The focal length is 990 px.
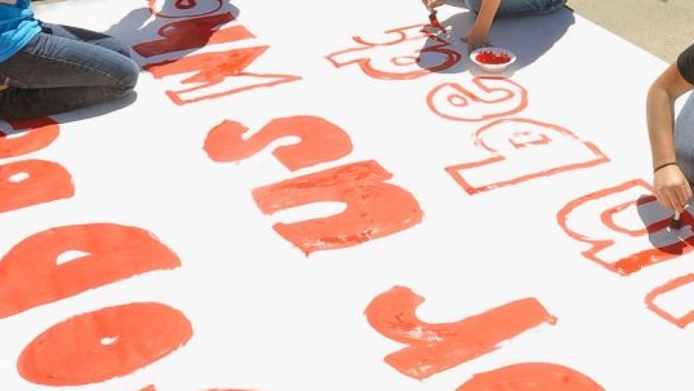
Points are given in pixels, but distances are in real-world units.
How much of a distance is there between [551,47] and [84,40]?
1834mm

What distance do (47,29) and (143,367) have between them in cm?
163

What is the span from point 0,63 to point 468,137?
1605 millimetres

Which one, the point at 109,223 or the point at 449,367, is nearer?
the point at 449,367

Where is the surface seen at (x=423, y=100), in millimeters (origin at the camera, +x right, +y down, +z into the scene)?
(281, -349, 3597)

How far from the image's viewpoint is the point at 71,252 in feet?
9.32

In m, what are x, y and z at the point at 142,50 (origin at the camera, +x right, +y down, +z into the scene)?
(-0.82, -0.58, 4.00)

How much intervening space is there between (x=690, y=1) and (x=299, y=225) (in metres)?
2.50

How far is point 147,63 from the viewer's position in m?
3.89

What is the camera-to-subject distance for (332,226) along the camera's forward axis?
2930 millimetres

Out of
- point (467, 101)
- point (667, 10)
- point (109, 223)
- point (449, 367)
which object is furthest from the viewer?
point (667, 10)

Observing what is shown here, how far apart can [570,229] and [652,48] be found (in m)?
1.46

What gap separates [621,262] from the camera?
2.76 meters

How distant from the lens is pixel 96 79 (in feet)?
11.5

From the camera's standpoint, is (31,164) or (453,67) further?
(453,67)

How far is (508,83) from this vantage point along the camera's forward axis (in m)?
3.73

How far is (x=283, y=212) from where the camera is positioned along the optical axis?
300 centimetres

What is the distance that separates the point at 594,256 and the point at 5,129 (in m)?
2.03

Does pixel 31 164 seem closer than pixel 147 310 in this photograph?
No

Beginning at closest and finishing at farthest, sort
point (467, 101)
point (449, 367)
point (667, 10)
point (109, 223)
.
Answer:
point (449, 367) < point (109, 223) < point (467, 101) < point (667, 10)

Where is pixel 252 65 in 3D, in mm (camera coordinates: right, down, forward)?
(-369, -509, 3864)

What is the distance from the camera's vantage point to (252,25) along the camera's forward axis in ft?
13.8

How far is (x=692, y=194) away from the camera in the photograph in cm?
285
